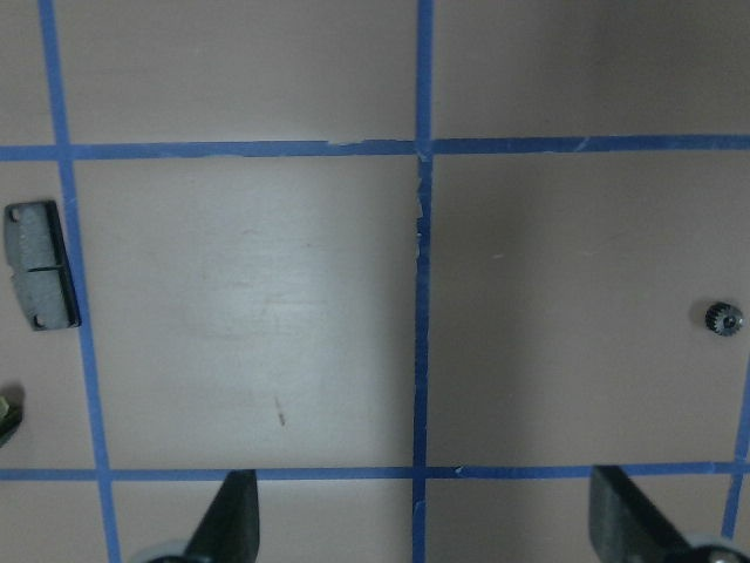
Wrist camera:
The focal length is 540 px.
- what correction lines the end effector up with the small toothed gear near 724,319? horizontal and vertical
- right 23cm / up 1cm
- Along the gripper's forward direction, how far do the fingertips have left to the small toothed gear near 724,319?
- 22cm
